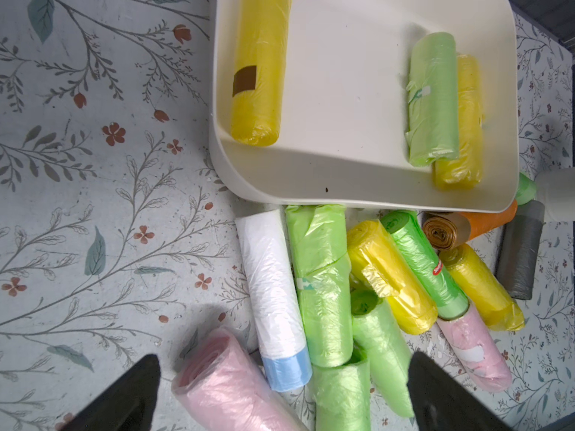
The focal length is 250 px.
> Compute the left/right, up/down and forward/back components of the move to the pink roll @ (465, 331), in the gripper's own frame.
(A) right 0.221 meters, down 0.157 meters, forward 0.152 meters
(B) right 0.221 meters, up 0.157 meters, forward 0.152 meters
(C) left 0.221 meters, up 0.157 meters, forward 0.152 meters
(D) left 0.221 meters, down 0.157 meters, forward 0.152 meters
A
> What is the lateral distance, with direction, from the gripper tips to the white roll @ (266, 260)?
left 0.013 meters
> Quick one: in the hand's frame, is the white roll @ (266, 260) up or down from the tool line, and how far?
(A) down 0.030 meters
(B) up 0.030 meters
A
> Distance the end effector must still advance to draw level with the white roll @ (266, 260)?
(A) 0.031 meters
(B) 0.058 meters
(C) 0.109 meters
C
